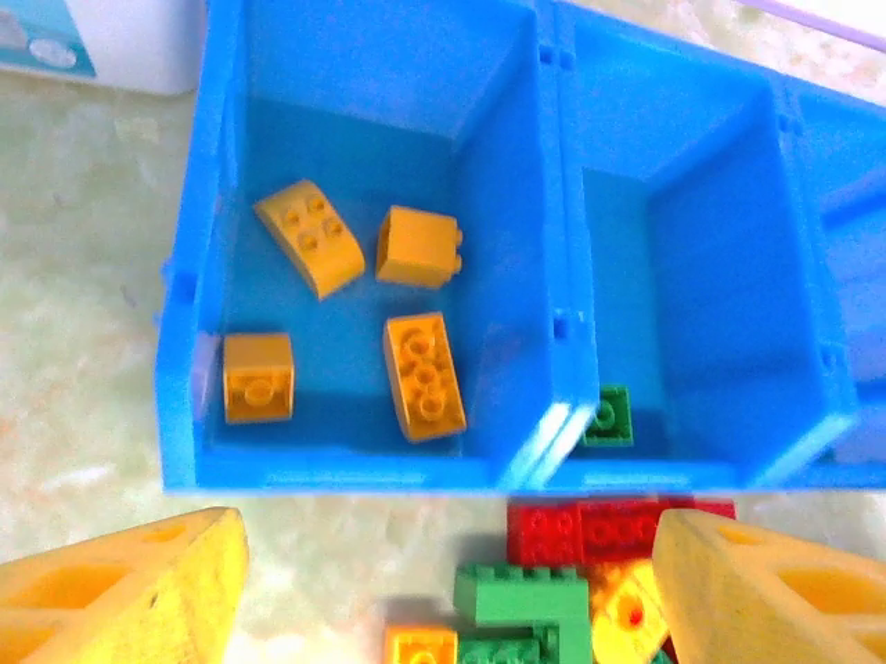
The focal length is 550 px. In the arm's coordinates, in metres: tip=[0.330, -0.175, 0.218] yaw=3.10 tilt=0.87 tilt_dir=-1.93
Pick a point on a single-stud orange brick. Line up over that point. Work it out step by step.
Single-stud orange brick: at (259, 367)
Spot straight below the gripper: (310, 497)
Gap right in the image ≈ -0.032 m
Gap up in the image ≈ 0.059 m
Image right, in the arm's axes = (cos(yaw), sin(yaw)) = (cos(3.10), sin(3.10)) = (-0.999, 0.042)
Image up, in the arm's axes = (-sin(yaw), cos(yaw)) = (-0.042, -0.999)
Move = gap right * image right + gap up * image up = -0.032 * (-0.999, 0.042) + 0.059 * (-0.042, -0.999) = (0.029, -0.060) m
Goal = tip + move = (0.330, -0.175) + (0.029, -0.060) = (0.359, -0.235) m
Distance to move = sqrt(0.029^2 + (-0.060)^2) = 0.067 m
Lined up before the move (within 0.02 m)? 0.067 >= 0.02, so no
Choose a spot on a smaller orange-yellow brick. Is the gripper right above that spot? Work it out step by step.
Smaller orange-yellow brick: at (407, 643)
Spot straight below the gripper: (310, 497)
Gap right in the image ≈ 0.050 m
Gap up in the image ≈ -0.067 m
Image right, in the arm's axes = (cos(yaw), sin(yaw)) = (cos(3.10), sin(3.10)) = (-0.999, 0.042)
Image up, in the arm's axes = (-sin(yaw), cos(yaw)) = (-0.042, -0.999)
Move = gap right * image right + gap up * image up = 0.050 * (-0.999, 0.042) + (-0.067) * (-0.042, -0.999) = (-0.047, 0.069) m
Goal = tip + move = (0.330, -0.175) + (-0.047, 0.069) = (0.283, -0.106) m
Distance to move = sqrt((-0.047)^2 + 0.069^2) = 0.083 m
Lined up (within 0.02 m)? 0.083 >= 0.02, so no
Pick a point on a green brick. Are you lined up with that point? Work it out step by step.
Green brick: at (611, 429)
Spot straight below the gripper: (310, 497)
Gap right in the image ≈ 0.157 m
Gap up in the image ≈ 0.040 m
Image right, in the arm's axes = (cos(yaw), sin(yaw)) = (cos(3.10), sin(3.10)) = (-0.999, 0.042)
Image up, in the arm's axes = (-sin(yaw), cos(yaw)) = (-0.042, -0.999)
Move = gap right * image right + gap up * image up = 0.157 * (-0.999, 0.042) + 0.040 * (-0.042, -0.999) = (-0.159, -0.033) m
Goal = tip + move = (0.330, -0.175) + (-0.159, -0.033) = (0.171, -0.208) m
Distance to move = sqrt((-0.159)^2 + (-0.033)^2) = 0.162 m
Lined up (within 0.02 m)? 0.162 >= 0.02, so no
